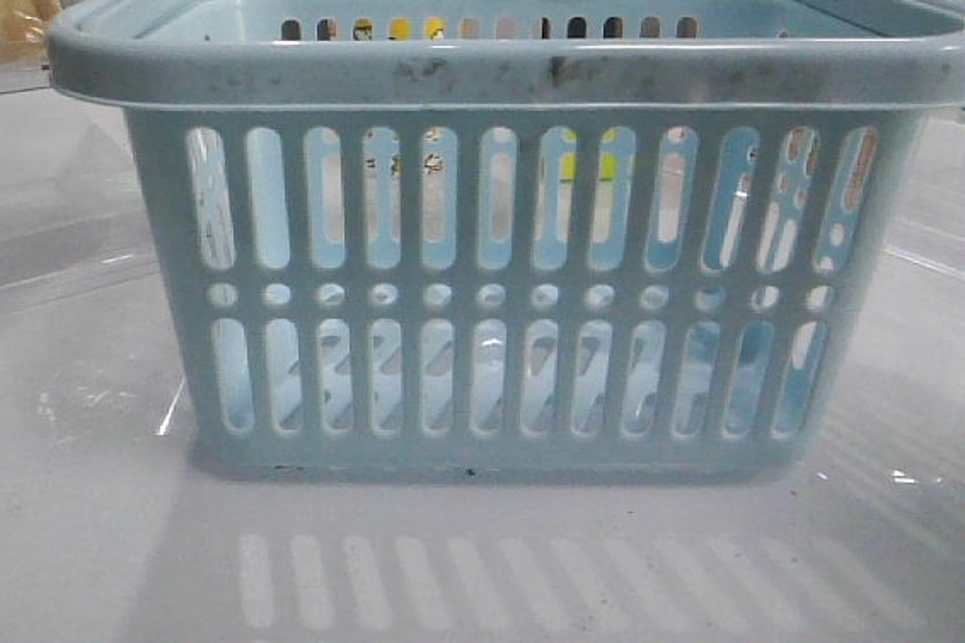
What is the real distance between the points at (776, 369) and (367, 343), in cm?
15.1
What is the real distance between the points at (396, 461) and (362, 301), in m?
0.09
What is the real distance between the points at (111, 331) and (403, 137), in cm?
25.4
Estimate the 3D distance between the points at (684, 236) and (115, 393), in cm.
27.2
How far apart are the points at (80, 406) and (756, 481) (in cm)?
29.8
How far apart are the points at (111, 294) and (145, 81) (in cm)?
27.3
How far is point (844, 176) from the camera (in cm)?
27.4
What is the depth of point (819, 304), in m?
0.30
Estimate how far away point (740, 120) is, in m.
0.27
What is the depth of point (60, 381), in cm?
40.9
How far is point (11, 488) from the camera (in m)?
0.34
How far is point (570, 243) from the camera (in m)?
0.28
